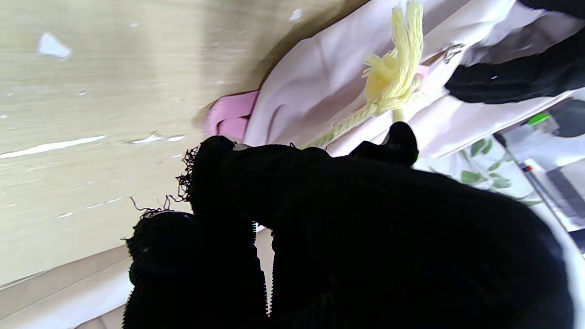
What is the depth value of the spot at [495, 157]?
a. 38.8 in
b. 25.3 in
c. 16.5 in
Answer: a
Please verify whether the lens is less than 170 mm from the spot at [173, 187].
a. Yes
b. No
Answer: b
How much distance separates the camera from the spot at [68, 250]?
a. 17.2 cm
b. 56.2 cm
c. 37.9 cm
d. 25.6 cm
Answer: c
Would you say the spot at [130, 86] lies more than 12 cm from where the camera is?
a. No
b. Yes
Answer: b
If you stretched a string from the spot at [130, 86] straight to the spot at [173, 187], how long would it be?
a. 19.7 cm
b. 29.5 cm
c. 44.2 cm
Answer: a
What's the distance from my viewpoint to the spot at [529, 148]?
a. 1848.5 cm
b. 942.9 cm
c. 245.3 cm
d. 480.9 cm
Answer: c
